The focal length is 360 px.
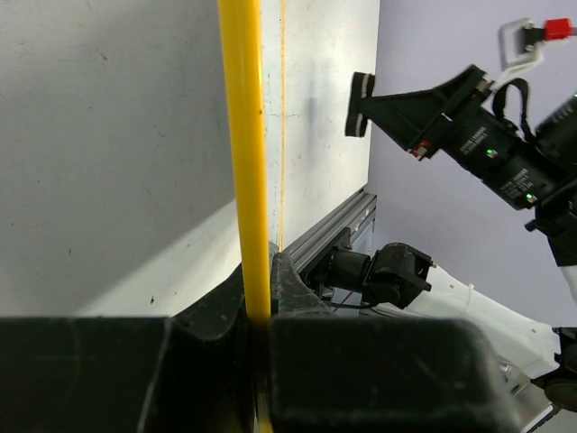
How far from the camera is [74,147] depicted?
0.18 meters

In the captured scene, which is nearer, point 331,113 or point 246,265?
point 246,265

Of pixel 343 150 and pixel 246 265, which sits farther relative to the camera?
pixel 343 150

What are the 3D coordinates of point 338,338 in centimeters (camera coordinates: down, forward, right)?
(1.1, 3.3, 0.5)

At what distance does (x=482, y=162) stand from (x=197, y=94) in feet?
0.93

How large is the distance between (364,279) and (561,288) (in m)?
0.46

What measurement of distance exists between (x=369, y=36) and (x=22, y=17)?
21.75 inches

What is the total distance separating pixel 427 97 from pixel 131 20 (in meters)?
0.29

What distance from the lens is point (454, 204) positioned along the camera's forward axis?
0.73 metres

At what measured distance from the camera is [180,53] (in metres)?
0.23

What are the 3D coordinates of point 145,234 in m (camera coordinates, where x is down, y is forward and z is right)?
(0.009, 0.234, -0.090)

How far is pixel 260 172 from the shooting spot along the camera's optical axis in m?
0.07

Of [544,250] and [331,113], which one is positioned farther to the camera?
[544,250]

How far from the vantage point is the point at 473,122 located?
0.35 m

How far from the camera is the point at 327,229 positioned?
1.845 ft

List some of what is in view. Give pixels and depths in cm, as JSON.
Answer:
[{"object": "eraser", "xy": [358, 87], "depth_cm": 39.5}]

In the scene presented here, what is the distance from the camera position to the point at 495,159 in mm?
349

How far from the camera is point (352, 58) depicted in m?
0.53
